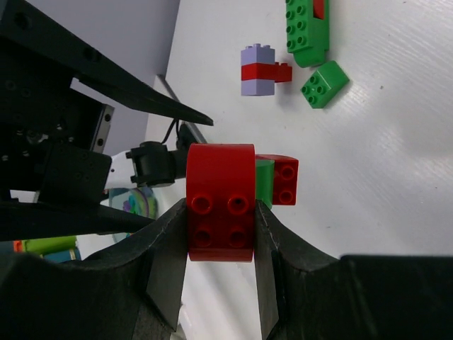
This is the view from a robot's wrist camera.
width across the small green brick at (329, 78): 3.5cm
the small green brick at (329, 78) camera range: 31.1cm
